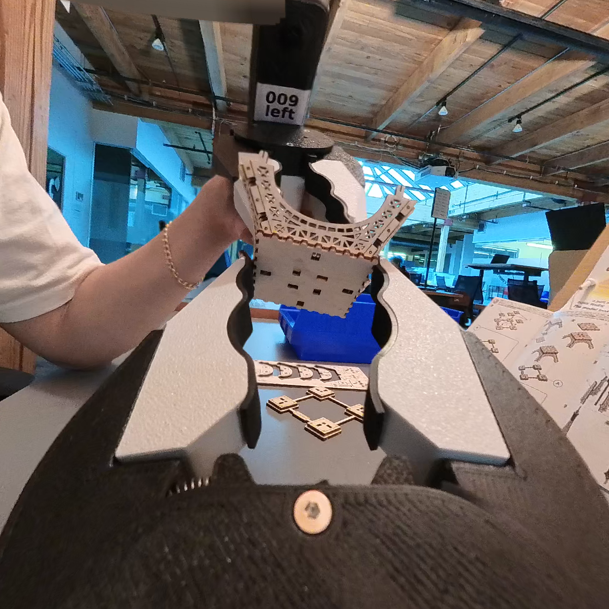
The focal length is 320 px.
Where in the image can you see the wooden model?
(313, 277)

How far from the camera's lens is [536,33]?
98.02 inches

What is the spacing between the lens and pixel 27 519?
0.06 meters

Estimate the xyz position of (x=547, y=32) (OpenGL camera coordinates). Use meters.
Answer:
(2.004, 2.248, -2.484)

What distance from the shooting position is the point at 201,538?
49mm

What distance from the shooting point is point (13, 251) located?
29.7 cm

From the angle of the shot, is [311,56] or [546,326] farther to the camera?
[546,326]

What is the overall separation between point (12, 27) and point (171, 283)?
82.0cm

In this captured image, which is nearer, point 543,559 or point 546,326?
point 543,559

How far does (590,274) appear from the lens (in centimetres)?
41.0

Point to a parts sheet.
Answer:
(311, 375)

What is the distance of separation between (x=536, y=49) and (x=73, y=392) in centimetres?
482.5

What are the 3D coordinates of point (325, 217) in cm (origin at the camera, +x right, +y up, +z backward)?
(1.3, 5.3, -19.0)

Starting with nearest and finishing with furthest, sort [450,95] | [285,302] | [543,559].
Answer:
1. [543,559]
2. [285,302]
3. [450,95]

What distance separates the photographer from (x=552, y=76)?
3316 millimetres

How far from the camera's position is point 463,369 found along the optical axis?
3.12 inches

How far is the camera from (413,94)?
149.43 inches

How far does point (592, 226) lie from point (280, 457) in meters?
2.00

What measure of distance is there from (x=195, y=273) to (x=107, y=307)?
0.309 ft
